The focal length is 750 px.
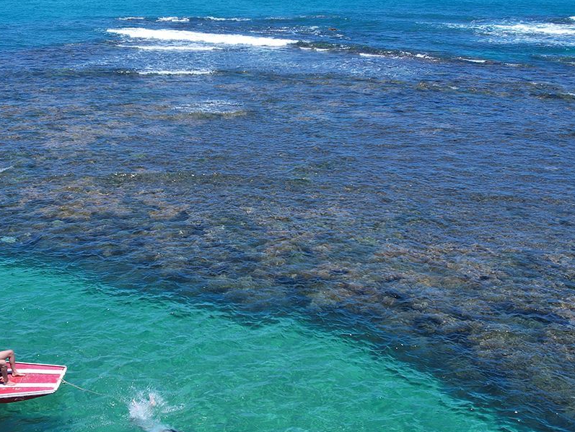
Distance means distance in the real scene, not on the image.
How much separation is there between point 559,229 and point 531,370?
11.0 meters

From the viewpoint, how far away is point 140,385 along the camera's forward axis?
66.8ft

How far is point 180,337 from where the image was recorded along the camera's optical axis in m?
22.6

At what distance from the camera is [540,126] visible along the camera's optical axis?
157 ft

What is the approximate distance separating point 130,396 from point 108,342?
109 inches

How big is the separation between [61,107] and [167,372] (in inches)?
1259

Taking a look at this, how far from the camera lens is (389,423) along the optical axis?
19.7 m

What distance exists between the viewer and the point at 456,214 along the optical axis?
32.6m

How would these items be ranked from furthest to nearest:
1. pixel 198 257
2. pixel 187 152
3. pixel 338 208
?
pixel 187 152 > pixel 338 208 > pixel 198 257

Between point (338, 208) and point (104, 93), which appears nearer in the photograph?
point (338, 208)

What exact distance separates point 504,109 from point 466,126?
20.0 feet

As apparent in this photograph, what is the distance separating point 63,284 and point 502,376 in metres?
14.1

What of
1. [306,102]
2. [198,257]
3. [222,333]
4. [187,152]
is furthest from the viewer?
[306,102]

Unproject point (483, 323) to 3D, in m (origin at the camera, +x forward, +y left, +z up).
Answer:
(24.09, -5.99, -3.30)

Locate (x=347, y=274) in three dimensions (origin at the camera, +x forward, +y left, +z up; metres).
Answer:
(26.69, -2.03, -2.05)

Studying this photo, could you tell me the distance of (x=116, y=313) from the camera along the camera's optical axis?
77.5 feet

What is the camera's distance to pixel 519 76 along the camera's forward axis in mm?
63128

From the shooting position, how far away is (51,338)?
22017mm

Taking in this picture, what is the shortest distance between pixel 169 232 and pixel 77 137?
14824mm

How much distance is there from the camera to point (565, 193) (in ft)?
117

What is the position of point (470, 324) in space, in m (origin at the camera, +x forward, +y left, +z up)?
(23.98, -5.58, -3.34)

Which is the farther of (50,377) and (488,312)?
(488,312)

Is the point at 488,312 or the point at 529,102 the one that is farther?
the point at 529,102
